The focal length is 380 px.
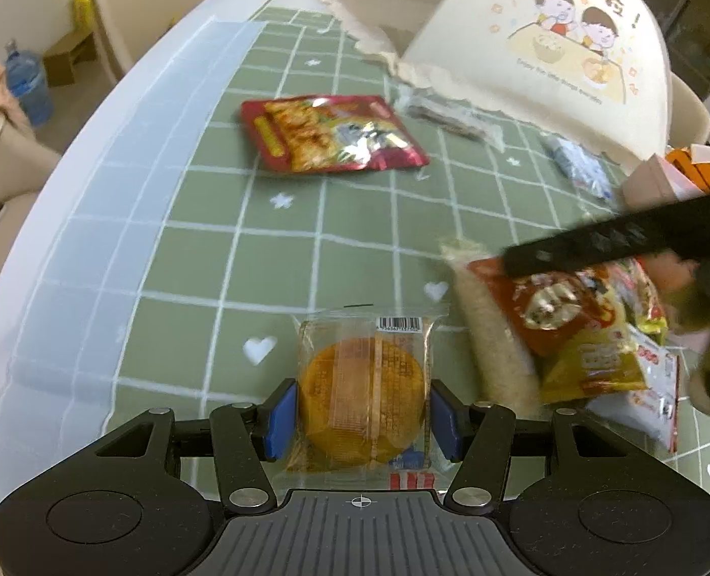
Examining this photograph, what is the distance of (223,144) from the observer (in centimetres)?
24.8

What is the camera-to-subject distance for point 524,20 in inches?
12.23

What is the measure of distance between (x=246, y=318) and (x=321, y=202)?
9.2cm

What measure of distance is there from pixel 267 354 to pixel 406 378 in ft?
0.256

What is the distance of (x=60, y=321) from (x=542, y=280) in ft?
0.891

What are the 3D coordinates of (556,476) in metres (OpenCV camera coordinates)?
(0.040, 0.037, 0.061)

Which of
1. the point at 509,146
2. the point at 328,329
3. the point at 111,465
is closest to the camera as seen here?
the point at 111,465

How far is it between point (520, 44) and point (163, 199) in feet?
1.270

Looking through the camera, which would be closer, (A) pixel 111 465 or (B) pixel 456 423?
(A) pixel 111 465

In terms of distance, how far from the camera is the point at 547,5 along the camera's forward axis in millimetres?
296

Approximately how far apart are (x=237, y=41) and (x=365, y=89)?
0.162m

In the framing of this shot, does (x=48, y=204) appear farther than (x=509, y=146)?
No

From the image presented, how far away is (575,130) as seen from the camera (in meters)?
0.363

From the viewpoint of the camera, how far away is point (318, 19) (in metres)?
0.399

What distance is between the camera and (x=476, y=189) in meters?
0.278

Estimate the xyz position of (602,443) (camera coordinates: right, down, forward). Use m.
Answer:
(0.059, 0.037, 0.071)

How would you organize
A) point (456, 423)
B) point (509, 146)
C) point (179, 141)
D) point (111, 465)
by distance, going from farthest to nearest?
point (509, 146), point (179, 141), point (456, 423), point (111, 465)

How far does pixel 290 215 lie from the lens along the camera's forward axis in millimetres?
226

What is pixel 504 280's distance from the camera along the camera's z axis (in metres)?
0.205

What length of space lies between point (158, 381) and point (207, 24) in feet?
1.375

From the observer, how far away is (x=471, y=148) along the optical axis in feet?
1.003

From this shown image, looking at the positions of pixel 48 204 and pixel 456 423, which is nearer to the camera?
pixel 456 423

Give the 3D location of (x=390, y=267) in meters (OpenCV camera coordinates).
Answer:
(0.021, -0.012, 0.222)
